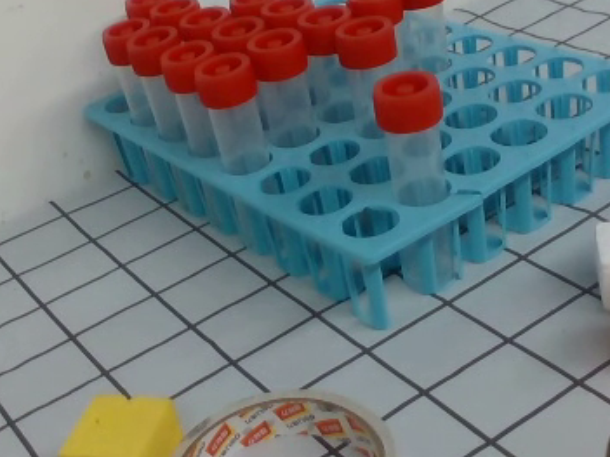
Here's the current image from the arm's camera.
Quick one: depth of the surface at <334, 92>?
The depth is 566 mm.
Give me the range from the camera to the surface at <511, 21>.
761 mm from the camera.
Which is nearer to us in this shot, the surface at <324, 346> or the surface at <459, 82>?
Looks like the surface at <324, 346>.
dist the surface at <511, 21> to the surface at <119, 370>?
About 414 mm apart.
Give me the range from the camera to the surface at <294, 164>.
I'd say 534 mm.
